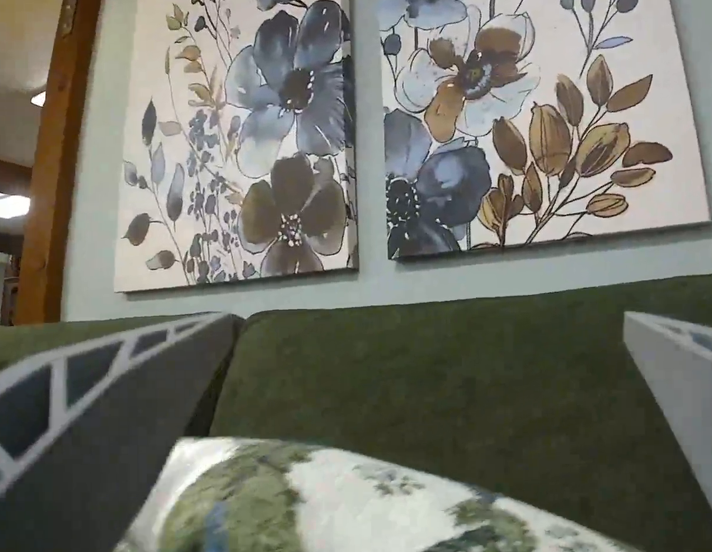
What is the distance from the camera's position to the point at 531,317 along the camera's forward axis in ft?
2.236

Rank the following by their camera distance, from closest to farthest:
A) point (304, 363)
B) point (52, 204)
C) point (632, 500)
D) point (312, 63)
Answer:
1. point (632, 500)
2. point (304, 363)
3. point (312, 63)
4. point (52, 204)

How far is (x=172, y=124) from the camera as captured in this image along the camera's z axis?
1.593 m

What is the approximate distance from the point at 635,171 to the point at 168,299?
3.943ft

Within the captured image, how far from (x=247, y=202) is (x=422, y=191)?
47.9 cm

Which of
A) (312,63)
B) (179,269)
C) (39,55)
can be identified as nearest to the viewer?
(312,63)

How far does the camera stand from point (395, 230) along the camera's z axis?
1174 millimetres

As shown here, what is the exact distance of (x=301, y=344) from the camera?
86.0 centimetres

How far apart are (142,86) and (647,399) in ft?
5.341

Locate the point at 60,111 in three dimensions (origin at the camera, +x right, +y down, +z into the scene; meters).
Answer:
(-1.031, -0.541, 1.932)

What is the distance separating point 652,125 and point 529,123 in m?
0.226

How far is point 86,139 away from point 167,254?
0.675 metres

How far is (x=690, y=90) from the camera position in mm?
881

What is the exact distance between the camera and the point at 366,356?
2.562 feet

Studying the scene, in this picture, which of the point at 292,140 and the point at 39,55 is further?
the point at 39,55

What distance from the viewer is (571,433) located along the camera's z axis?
0.585 m

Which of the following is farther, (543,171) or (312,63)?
(312,63)

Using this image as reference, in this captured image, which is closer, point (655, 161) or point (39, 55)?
point (655, 161)

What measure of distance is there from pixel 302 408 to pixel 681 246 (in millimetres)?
654

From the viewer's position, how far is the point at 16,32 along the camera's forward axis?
2763 mm

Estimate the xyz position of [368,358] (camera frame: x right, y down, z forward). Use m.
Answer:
(0.015, 0.111, 0.779)

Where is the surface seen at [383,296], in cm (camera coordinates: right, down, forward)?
(5.4, 4.8, 120.8)

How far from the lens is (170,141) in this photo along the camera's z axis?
5.223ft
